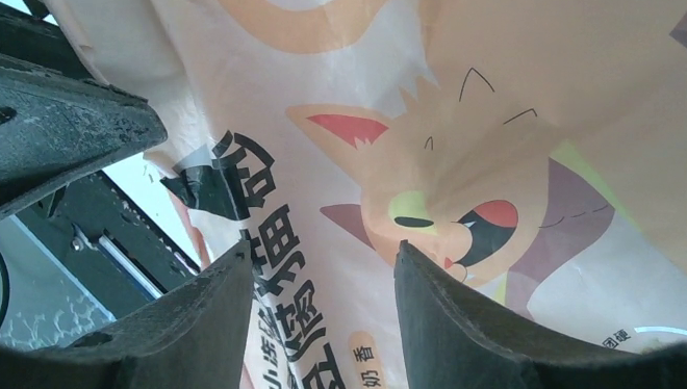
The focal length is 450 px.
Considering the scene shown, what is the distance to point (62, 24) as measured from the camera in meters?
0.114

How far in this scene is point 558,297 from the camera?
0.160m

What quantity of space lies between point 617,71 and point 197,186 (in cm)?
12.6

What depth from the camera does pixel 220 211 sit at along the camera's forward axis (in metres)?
0.147

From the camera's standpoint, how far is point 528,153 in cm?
13.7

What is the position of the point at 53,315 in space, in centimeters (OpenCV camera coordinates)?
(-28.6, 12.0, 42.9)

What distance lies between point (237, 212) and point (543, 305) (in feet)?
0.372

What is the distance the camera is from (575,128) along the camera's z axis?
0.428 feet

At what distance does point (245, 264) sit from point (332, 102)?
0.055 metres

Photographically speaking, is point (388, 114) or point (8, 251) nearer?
point (388, 114)

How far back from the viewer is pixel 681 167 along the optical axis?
12.7 cm

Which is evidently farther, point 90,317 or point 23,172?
point 90,317

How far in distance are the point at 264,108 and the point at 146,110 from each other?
0.118ft

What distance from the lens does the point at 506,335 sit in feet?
0.250

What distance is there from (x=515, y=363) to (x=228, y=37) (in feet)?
0.371

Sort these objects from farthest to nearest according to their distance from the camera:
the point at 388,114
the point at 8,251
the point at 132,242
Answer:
the point at 8,251 > the point at 132,242 > the point at 388,114

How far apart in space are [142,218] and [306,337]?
0.662ft

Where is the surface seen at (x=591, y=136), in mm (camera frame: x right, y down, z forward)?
(72, -17, 131)

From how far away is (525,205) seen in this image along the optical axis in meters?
0.149

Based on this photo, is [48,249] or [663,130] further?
[48,249]

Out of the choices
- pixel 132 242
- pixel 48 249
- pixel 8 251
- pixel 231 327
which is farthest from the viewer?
pixel 8 251

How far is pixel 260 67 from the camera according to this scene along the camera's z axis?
0.134 metres

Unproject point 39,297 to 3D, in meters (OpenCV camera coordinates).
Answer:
(-0.300, 0.102, 0.428)
